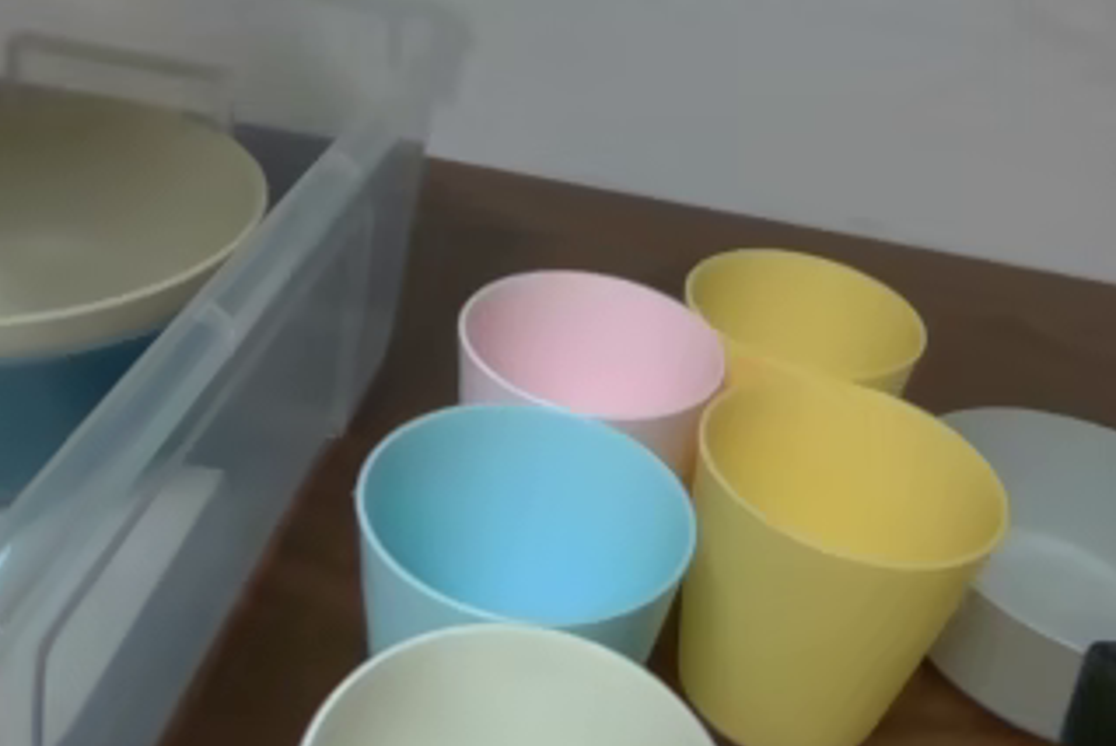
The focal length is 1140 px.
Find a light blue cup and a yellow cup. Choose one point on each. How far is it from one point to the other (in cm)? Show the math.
Light blue cup: at (526, 509), depth ≈ 29.5 cm
Yellow cup: at (844, 488), depth ≈ 32.2 cm
Gap across the image ≈ 9.1 cm
Depth gap = 32.2 - 29.5 = 2.7 cm
Total distance = √(gap across the image² + depth gap²) = √(9.1² + 2.7²) = 9.5 cm
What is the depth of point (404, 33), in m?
0.40
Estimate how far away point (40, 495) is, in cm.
16.5
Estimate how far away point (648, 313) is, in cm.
34.6
